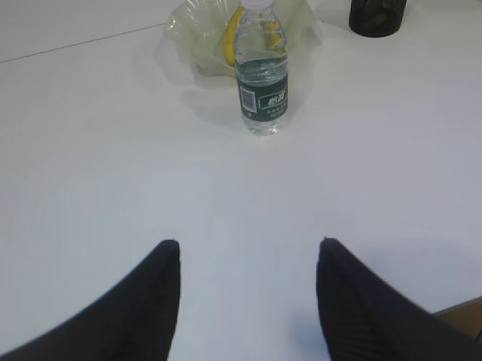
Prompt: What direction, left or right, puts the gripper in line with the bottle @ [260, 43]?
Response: right

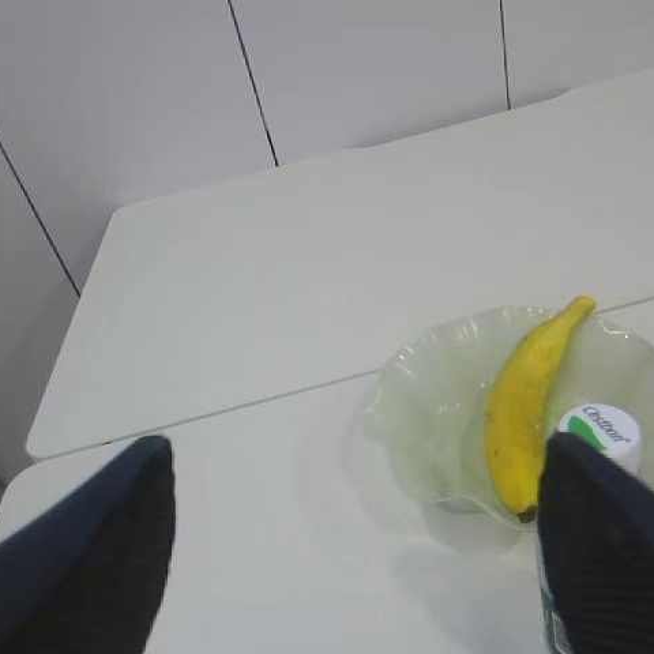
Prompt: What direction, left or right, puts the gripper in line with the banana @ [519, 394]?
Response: right

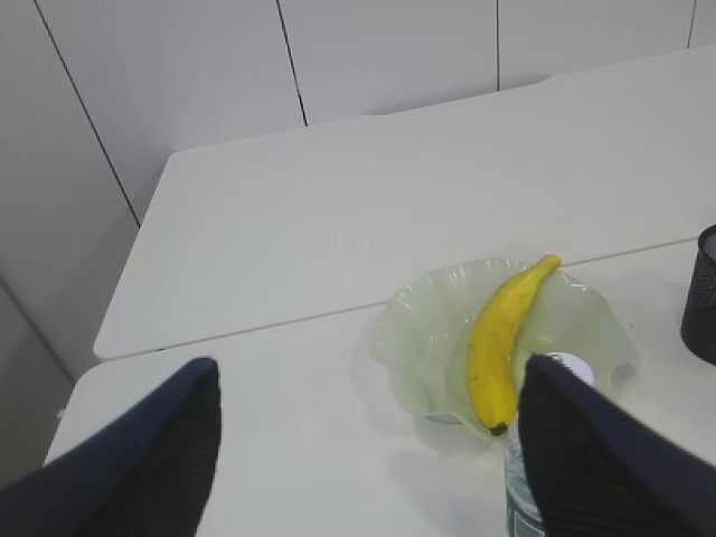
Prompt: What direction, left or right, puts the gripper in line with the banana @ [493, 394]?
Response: right

